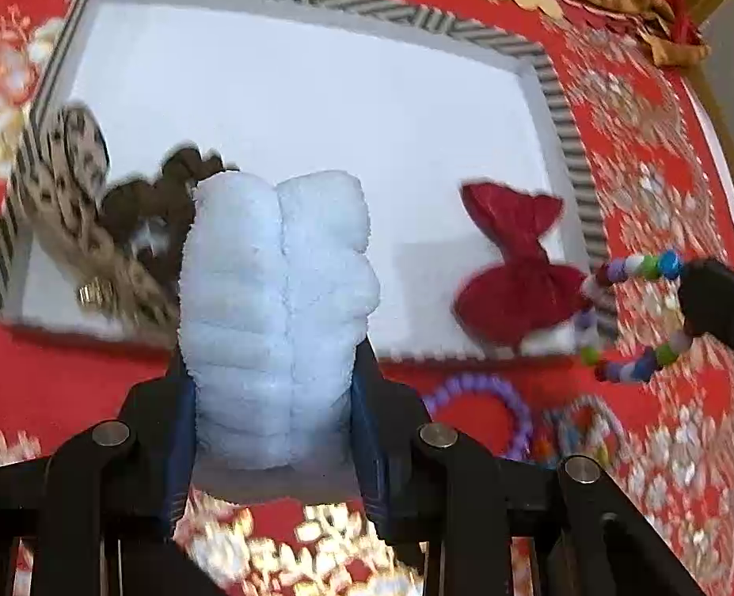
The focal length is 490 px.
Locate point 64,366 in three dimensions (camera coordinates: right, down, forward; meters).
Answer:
(-0.137, 0.036, 0.194)

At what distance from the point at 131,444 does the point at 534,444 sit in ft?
0.79

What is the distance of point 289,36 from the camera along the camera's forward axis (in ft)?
0.93

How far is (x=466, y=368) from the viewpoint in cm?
26.6

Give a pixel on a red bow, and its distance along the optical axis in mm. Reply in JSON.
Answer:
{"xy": [507, 266], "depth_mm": 274}

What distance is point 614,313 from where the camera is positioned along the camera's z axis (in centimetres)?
27.2

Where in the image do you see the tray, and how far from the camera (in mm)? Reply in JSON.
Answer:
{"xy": [555, 92], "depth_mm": 320}

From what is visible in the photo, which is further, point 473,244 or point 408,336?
point 473,244

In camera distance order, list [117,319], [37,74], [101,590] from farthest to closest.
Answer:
[37,74] > [117,319] > [101,590]

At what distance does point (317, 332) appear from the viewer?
10.2 cm

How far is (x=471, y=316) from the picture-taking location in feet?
0.85

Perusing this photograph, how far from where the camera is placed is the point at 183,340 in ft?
0.32

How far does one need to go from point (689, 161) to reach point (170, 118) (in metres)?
0.51

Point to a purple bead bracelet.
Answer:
(484, 408)

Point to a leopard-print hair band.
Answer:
(76, 187)

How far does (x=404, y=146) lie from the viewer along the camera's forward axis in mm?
291

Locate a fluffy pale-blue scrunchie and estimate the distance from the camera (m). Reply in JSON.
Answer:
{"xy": [278, 298], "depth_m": 0.099}

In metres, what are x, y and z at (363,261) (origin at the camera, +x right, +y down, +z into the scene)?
(-0.001, -0.008, 0.111)

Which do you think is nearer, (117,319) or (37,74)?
(117,319)

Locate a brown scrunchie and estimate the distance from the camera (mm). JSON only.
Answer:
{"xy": [159, 203], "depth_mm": 207}

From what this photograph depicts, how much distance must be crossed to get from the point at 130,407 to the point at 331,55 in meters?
0.28

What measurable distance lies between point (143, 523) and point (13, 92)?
27.2cm

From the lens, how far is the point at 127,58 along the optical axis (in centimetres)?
24.1
